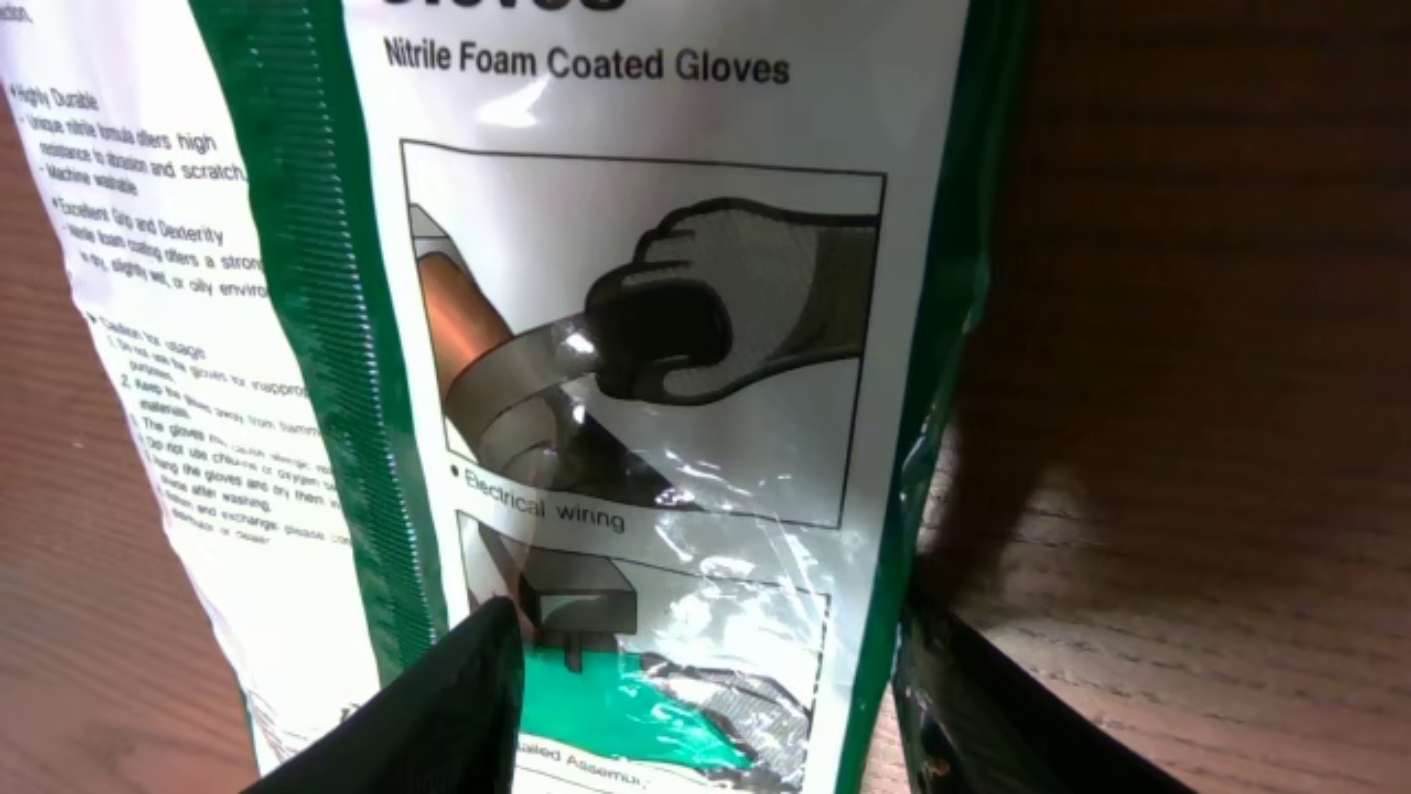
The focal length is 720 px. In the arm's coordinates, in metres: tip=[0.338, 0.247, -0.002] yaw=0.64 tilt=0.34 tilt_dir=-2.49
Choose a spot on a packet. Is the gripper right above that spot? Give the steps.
Packet: at (525, 261)
Spot straight below the gripper: (724, 601)
Gap right in the image ≈ -0.020 m
Gap up in the image ≈ 0.052 m
Image right, in the arm's axes = (cos(yaw), sin(yaw)) = (cos(0.64), sin(0.64)) = (0.802, 0.597)
Image up, in the arm's axes = (-sin(yaw), cos(yaw)) = (-0.597, 0.802)
Move = gap right * image right + gap up * image up = -0.020 * (0.802, 0.597) + 0.052 * (-0.597, 0.802) = (-0.047, 0.030) m
Target = tip + move = (0.338, 0.247) + (-0.047, 0.030) = (0.291, 0.277) m
Length of the move = sqrt((-0.047)^2 + 0.030^2) = 0.056 m
Lined up (within 0.02 m)? 0.056 >= 0.02, so no
